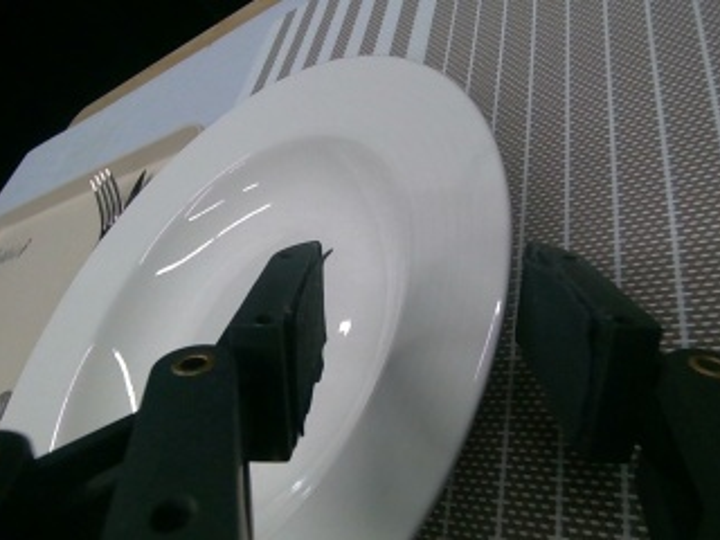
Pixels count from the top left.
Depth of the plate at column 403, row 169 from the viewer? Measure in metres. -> around 0.139 m
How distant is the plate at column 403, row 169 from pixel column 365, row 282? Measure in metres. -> around 0.042 m
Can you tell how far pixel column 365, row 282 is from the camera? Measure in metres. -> around 0.164 m
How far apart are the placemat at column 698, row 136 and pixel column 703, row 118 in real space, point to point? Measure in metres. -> around 0.006 m
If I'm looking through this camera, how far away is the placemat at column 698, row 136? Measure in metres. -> around 0.124 m
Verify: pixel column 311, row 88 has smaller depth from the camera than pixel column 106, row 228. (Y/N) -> Y
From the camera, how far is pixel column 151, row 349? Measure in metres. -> around 0.208 m
